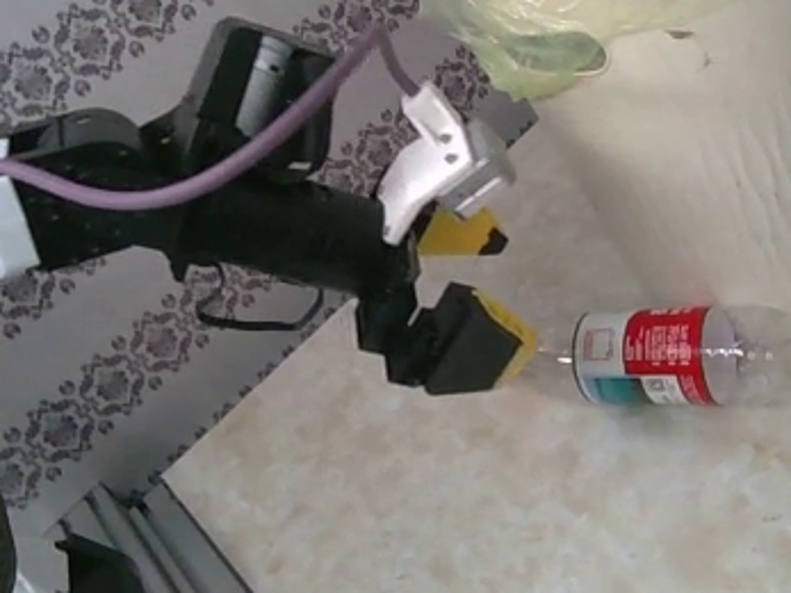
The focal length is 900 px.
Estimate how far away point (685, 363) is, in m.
0.559
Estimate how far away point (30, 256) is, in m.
0.418
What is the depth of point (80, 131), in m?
0.434
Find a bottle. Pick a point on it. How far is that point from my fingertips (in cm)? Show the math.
Where the fingertips would meet: at (451, 524), depth ~ 9.3 cm
Bottle: at (673, 356), depth ~ 56.4 cm
Ahead = object depth - fingertip depth = 56.4 - 9.3 = 47.1 cm
Right of the fingertips ~ 14.3 cm
Down from the fingertips ~ 7.3 cm
Straight-line distance = sqrt(ahead**2 + right**2 + down**2) = sqrt(47.1**2 + 14.3**2 + 7.3**2) = 49.8 cm
